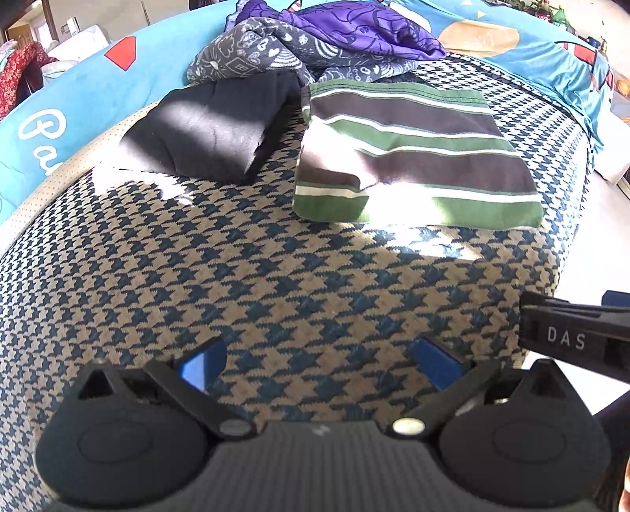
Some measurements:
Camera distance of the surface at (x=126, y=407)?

Somewhere near 5.7 centimeters.

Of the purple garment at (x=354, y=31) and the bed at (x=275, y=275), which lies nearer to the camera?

The bed, I think.

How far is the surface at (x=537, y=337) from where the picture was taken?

9.6 centimeters or so.

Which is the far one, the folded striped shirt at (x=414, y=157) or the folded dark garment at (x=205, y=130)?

Probably the folded dark garment.

